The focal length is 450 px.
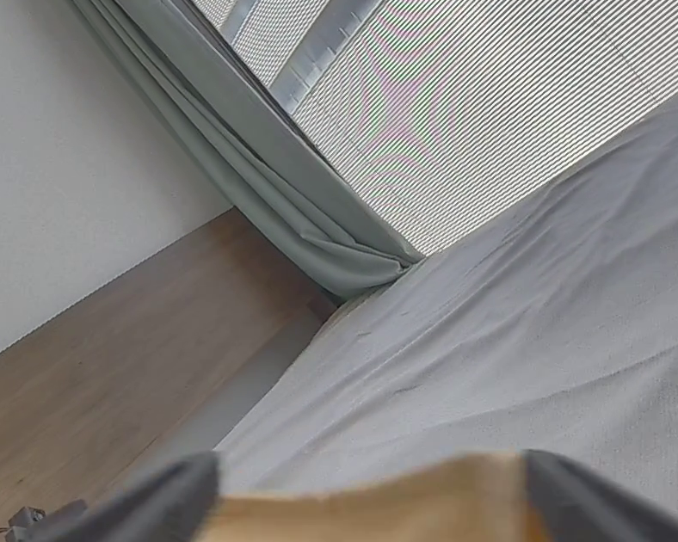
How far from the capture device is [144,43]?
4.017 feet

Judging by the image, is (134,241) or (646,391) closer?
(646,391)

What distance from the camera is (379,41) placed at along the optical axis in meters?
1.047

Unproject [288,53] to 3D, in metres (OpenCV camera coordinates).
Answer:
(-0.154, -0.633, 1.214)

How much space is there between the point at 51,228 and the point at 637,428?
1.283 metres

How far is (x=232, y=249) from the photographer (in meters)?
1.323

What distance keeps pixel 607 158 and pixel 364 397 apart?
1.887 feet

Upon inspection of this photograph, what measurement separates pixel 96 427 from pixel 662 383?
1.056 m

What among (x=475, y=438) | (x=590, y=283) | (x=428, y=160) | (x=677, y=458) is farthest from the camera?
(x=428, y=160)

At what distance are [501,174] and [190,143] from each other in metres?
0.896

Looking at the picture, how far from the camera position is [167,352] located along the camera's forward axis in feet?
3.582

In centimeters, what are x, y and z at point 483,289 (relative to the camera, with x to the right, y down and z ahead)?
(20.9, 2.9, 62.8)

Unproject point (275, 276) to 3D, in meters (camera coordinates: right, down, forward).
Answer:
(-0.193, 0.018, 1.359)

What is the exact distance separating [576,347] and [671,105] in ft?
1.943

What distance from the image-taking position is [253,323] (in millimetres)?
1253

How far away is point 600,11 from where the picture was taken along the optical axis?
29.35 inches

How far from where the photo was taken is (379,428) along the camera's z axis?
49.0 cm

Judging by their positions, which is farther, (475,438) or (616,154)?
(616,154)

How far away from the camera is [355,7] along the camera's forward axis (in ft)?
3.408

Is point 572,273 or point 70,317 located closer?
point 572,273

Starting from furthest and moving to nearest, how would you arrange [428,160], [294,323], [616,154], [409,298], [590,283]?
[294,323], [428,160], [409,298], [616,154], [590,283]

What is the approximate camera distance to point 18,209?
103.7 cm

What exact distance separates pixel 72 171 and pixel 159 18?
0.520 metres
